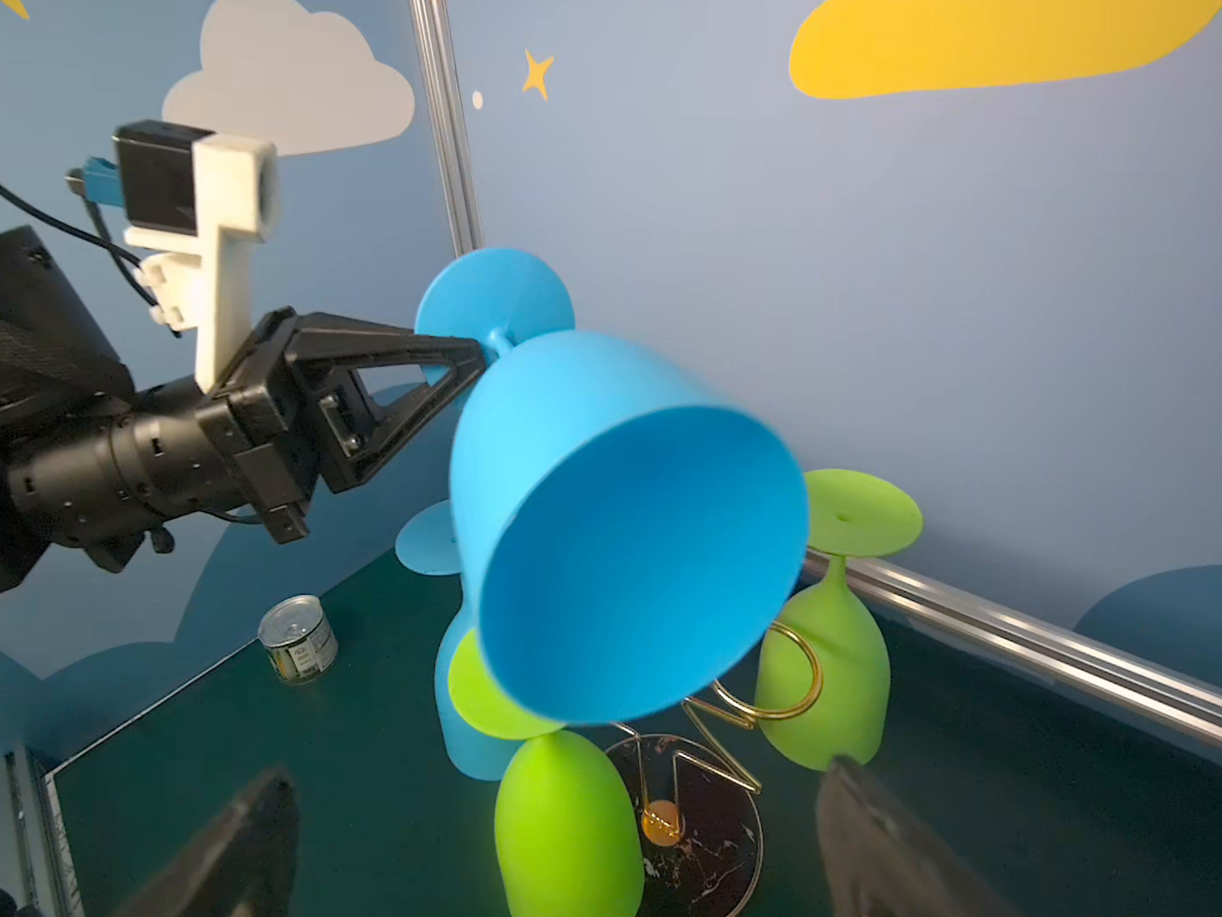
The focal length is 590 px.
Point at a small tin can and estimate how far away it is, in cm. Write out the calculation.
Pixel: (298, 645)
Edges: (279, 602), (319, 675)
Size in pixels = √((319 - 279)² + (675 - 602)²) = 83 px
Real size ≈ 9.7 cm
Depth = focal length · real size / size in pixels = 590 · 9.7 / 83 = 69.0 cm
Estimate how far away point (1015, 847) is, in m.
0.456
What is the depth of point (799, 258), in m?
0.575
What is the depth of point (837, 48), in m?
0.482
